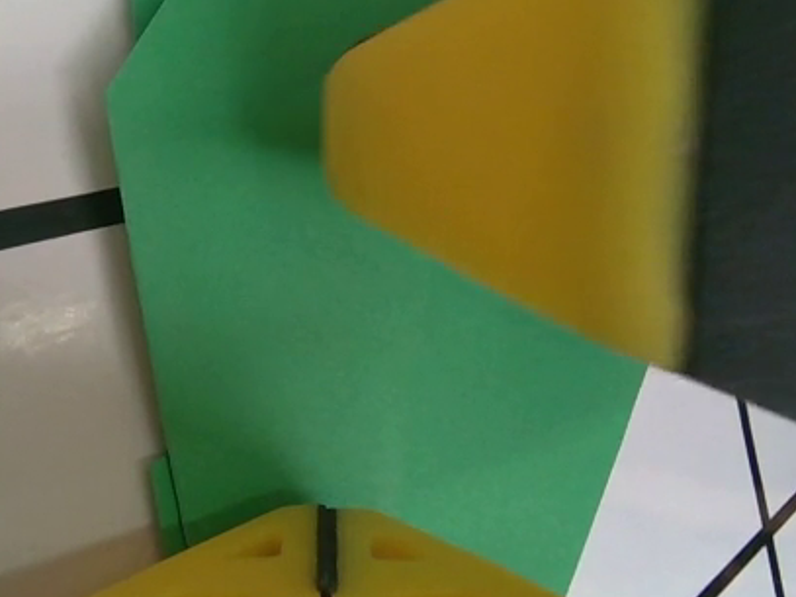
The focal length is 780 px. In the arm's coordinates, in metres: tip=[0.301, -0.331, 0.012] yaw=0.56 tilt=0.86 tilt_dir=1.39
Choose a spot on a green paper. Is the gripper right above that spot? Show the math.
Green paper: pixel (339, 370)
Spot straight below the gripper: (306, 542)
Gap right in the image ~ 0.004 m
Gap up in the image ~ 0.021 m
Image right, in the arm's axes = (cos(yaw), sin(yaw)) = (cos(0.56), sin(0.56)) = (0.847, 0.531)
Image up, in the arm's axes = (-sin(yaw), cos(yaw)) = (-0.531, 0.847)
Move = gap right * image right + gap up * image up = 0.004 * (0.847, 0.531) + 0.021 * (-0.531, 0.847) = (-0.008, 0.020) m
Target = tip + move = (0.301, -0.331) + (-0.008, 0.020) = (0.293, -0.311) m
Length of the move = sqrt((-0.008)**2 + 0.020**2) = 0.022 m
Lined up (within 0.02 m)? 0.022 >= 0.02, so no
